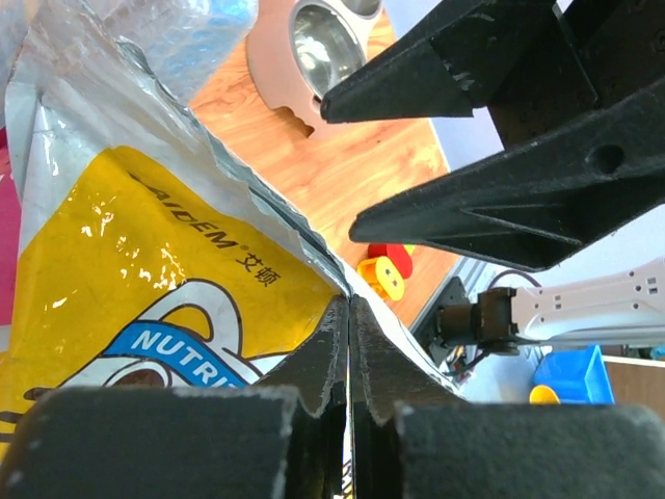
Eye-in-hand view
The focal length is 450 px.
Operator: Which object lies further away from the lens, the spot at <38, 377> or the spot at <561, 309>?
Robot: the spot at <561, 309>
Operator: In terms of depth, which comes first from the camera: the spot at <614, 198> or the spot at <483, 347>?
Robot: the spot at <614, 198>
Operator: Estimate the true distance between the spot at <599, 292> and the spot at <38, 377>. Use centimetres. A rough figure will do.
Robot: 52 cm
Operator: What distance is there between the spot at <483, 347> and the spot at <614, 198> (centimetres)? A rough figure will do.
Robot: 52 cm
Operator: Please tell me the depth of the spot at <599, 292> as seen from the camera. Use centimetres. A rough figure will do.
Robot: 49 cm
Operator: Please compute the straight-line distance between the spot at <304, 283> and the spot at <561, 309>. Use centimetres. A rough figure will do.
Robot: 47 cm
